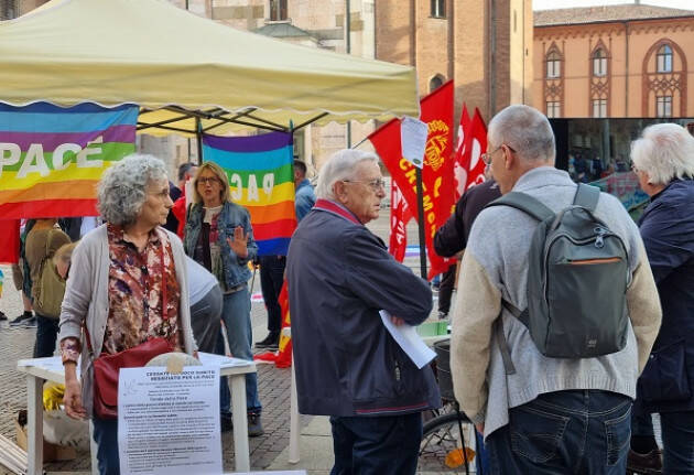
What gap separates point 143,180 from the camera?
4059mm

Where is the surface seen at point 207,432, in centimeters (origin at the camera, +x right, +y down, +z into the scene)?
(-56, 79, 386)

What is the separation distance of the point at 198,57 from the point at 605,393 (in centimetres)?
356

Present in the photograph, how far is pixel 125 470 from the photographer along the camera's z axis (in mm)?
3783

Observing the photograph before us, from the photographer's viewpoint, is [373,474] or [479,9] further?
[479,9]

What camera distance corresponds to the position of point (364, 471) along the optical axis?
3762mm

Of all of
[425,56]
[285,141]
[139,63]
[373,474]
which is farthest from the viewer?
[425,56]

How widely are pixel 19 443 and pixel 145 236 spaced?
241 cm

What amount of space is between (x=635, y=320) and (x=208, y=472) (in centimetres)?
179

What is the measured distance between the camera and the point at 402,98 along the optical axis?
6.12 m

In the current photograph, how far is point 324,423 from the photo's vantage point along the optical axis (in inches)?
271

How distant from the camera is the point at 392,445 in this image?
375 centimetres

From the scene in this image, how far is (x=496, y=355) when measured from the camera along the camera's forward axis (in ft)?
9.96

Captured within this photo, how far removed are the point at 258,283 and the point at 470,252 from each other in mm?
13851

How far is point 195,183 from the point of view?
6.82 metres

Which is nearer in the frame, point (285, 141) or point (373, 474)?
point (373, 474)

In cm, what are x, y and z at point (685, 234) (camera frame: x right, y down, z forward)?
(148, -1, 418)

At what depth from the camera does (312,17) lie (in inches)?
1570

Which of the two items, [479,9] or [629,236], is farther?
[479,9]

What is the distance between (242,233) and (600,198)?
3982 mm

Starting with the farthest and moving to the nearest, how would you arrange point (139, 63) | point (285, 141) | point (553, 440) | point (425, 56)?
point (425, 56), point (285, 141), point (139, 63), point (553, 440)

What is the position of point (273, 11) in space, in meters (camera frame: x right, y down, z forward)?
(-3.13, -9.64, 40.72)

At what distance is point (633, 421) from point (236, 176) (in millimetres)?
4153
